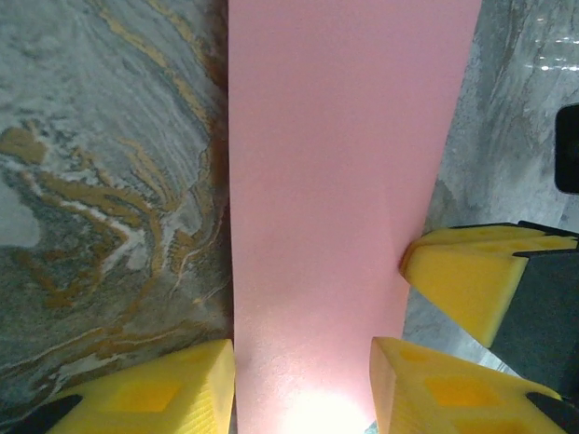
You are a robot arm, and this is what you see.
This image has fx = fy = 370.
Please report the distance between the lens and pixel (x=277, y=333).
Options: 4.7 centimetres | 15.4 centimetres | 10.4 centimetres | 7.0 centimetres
10.4 centimetres
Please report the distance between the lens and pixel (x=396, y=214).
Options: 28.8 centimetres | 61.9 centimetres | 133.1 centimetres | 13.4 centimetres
13.4 centimetres
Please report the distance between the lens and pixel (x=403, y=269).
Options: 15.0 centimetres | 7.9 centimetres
15.0 centimetres
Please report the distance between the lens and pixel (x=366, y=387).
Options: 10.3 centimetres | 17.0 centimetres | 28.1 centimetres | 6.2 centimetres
17.0 centimetres
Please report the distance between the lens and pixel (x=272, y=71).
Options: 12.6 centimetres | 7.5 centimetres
7.5 centimetres
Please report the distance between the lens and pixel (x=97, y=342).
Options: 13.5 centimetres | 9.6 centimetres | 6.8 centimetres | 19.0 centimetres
6.8 centimetres
